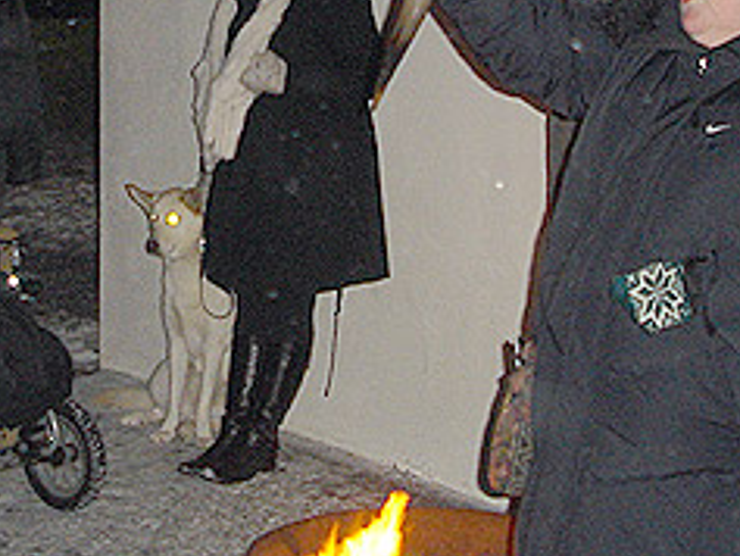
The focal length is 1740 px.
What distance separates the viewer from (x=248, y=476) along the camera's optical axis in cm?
642

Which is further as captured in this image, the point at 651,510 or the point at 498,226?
the point at 498,226

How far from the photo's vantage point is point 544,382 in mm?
3417

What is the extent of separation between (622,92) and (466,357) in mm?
2941

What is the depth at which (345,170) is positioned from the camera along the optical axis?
6.23 metres

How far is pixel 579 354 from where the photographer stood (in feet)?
10.9

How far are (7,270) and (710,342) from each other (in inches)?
124

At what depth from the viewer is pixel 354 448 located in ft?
22.4

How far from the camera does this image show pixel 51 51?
68.8ft

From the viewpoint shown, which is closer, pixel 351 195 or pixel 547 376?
pixel 547 376

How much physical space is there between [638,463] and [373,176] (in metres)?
3.17

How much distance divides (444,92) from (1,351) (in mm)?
1891

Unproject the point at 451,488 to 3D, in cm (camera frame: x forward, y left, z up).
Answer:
(641, -29, -77)

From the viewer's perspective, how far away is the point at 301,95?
20.4 ft

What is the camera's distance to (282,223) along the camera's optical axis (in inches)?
247

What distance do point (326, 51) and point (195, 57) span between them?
1249mm

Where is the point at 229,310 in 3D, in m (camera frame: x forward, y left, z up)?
(6.69, 0.54, -0.13)

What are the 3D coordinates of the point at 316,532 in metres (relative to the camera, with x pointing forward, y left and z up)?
(4.20, 0.13, -0.61)

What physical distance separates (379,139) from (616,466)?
3.43m

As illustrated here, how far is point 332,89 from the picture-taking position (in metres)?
6.23
